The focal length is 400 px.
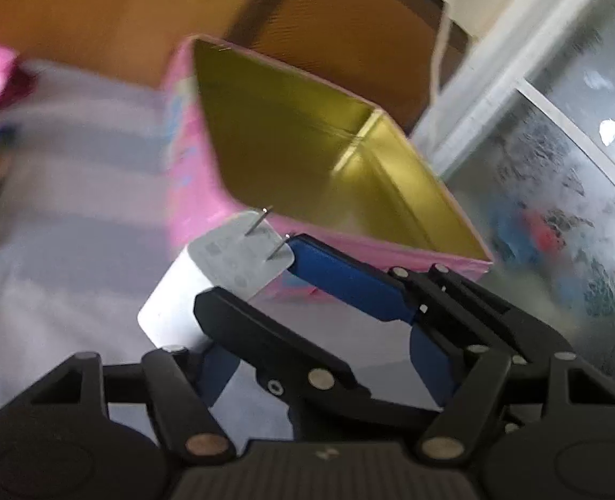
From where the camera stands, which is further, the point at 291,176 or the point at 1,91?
the point at 291,176

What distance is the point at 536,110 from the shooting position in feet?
1.75

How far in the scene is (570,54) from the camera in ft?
1.57

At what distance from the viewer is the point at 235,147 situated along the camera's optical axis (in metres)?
0.43

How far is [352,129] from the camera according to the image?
1.775ft

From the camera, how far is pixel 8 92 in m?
0.23

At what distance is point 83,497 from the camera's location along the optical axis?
0.151 feet

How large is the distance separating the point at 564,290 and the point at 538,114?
0.28 metres

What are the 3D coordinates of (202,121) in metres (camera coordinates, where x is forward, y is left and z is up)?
(0.281, 0.079, 0.095)

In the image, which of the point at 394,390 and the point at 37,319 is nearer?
the point at 37,319

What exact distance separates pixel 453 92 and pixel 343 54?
0.792 ft

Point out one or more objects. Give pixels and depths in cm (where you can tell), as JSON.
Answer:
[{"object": "white charger plug", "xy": [222, 262]}, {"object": "brown cabinet", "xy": [345, 16], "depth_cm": 41.3}, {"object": "open pink tin", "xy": [184, 193], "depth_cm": 28.7}]

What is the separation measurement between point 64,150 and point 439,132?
0.57m

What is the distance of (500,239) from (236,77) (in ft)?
1.54

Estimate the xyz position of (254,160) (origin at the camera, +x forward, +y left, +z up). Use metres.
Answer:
(0.433, 0.059, 0.099)

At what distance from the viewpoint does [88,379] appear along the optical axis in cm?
7.7

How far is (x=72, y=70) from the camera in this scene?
341 millimetres

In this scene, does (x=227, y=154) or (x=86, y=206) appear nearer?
(x=86, y=206)
